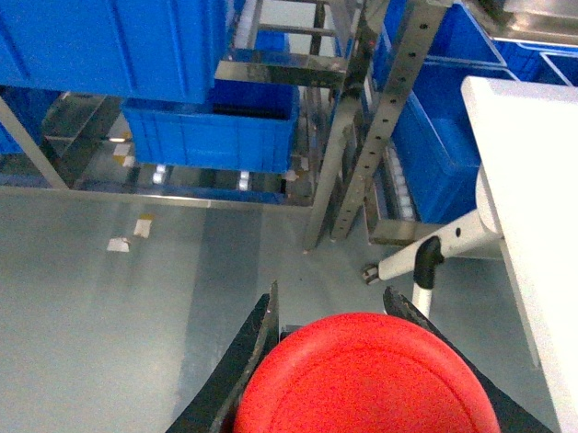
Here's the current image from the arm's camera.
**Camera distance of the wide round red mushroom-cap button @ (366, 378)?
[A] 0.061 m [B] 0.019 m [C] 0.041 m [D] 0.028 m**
[A]

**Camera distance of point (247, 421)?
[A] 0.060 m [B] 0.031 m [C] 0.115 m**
[A]

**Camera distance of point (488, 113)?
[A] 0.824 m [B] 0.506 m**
[B]

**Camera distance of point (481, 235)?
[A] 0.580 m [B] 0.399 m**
[A]

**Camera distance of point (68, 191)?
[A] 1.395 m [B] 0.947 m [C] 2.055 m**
[B]

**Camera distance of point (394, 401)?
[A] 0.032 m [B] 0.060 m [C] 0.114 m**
[B]

